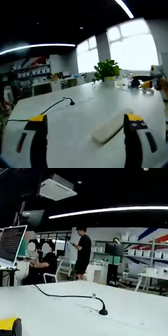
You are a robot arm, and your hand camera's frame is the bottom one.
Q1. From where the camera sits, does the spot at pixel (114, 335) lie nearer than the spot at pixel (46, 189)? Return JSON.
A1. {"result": true}

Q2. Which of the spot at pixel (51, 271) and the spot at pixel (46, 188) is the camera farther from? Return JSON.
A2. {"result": "spot at pixel (46, 188)"}

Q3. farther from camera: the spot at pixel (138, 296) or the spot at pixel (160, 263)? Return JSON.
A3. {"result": "spot at pixel (160, 263)"}

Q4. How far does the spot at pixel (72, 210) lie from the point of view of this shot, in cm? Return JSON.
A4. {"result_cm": 493}

